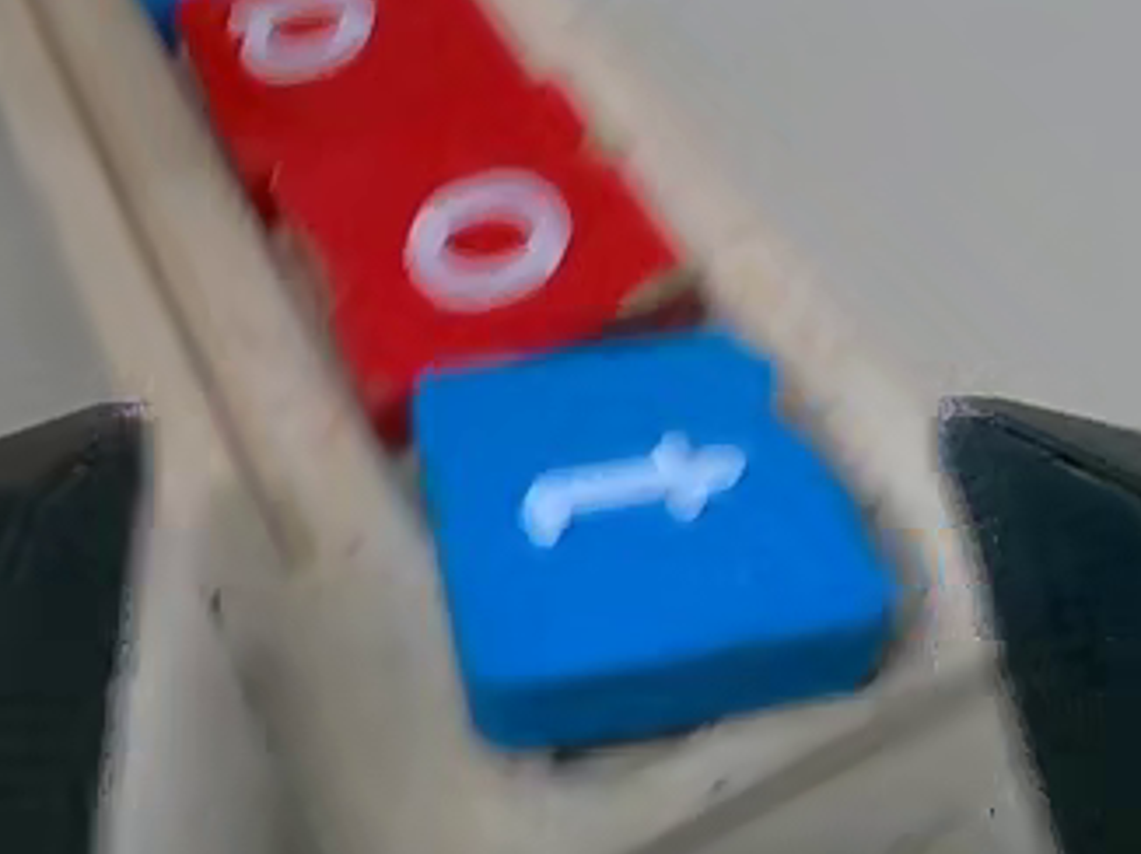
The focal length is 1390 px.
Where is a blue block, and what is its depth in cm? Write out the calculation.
Location: (663, 568)
Edge pixels: (441, 576), (845, 493)
Span in the image = √((845 - 441)² + (576 - 493)²) = 412 px
True span ≈ 3.1 cm
Distance = focal length · true span / span in the image = 1390 · 3.1 / 412 = 10.5 cm
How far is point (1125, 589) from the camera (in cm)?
7.6
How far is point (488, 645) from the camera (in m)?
0.098
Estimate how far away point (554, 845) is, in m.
0.097
